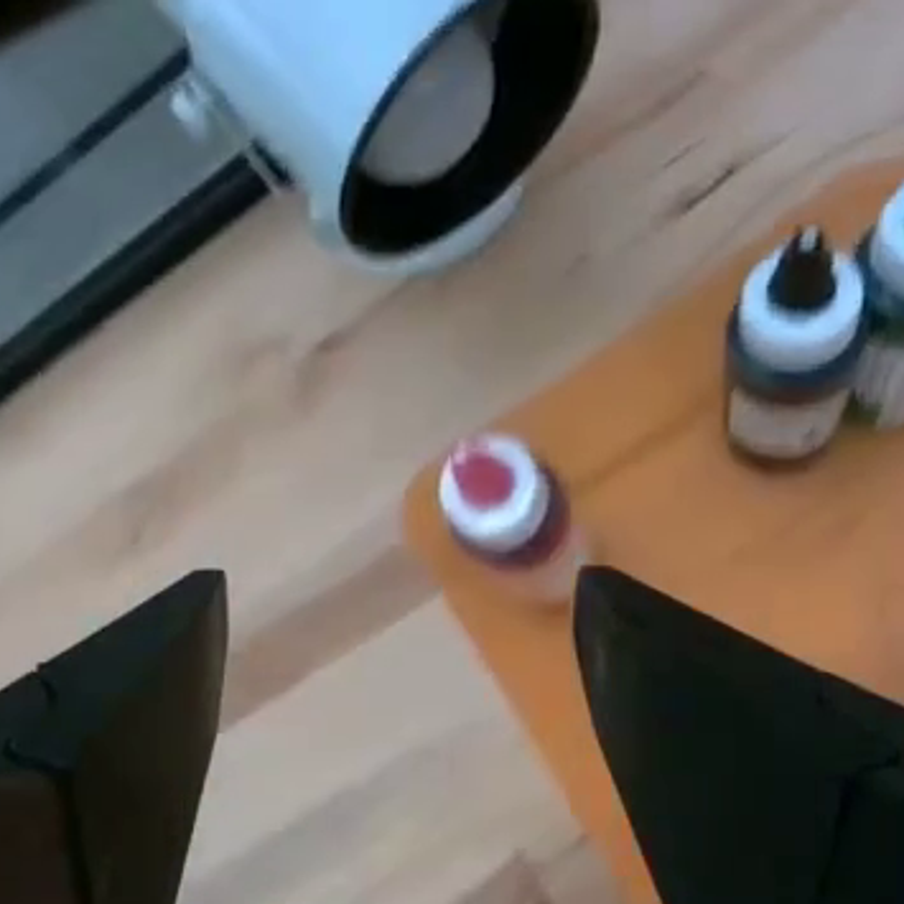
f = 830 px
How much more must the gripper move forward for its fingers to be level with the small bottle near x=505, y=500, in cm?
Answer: 10.5 centimeters
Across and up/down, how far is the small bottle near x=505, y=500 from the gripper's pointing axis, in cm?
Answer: 3.5 centimeters to the right, 2.7 centimeters down
